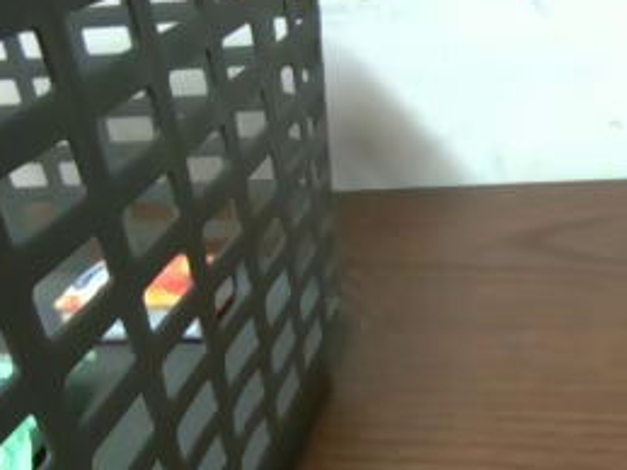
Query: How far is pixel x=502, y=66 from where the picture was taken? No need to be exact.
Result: 56 centimetres
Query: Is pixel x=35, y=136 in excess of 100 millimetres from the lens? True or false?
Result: true
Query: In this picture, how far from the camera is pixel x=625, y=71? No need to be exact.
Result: 54 centimetres
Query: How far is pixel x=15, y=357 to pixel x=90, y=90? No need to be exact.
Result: 6 centimetres
